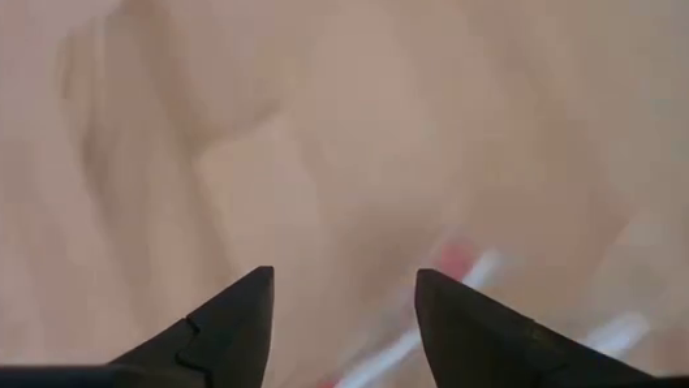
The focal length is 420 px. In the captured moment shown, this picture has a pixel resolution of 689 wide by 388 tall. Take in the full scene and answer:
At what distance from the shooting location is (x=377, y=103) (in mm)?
160

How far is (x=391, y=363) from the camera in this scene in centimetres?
15.1

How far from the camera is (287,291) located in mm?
159

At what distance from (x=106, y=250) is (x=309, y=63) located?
11.6cm

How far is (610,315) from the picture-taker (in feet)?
0.467

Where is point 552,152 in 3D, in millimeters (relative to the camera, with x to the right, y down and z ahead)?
(70, -14, 150)

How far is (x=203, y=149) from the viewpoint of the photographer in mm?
170

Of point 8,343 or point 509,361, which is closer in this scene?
point 509,361

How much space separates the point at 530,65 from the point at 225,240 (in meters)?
0.128

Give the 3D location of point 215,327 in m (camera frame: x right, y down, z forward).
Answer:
(-0.022, 0.023, 0.069)

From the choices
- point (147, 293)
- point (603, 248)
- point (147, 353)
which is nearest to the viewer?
point (147, 353)

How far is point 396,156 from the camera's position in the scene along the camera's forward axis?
0.158m

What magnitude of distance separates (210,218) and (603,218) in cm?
14.1

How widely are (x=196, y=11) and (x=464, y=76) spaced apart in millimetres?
112

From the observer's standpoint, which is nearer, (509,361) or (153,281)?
(509,361)

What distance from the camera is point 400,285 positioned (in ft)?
0.503

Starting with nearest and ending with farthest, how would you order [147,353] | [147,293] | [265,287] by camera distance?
[147,353] < [265,287] < [147,293]

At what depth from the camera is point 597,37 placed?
0.151m

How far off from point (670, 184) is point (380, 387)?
0.383ft

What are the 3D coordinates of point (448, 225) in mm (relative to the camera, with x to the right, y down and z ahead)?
(36, 11, 153)

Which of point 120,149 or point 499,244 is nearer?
point 499,244

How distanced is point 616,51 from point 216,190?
0.493 feet

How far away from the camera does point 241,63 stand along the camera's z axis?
0.171 metres
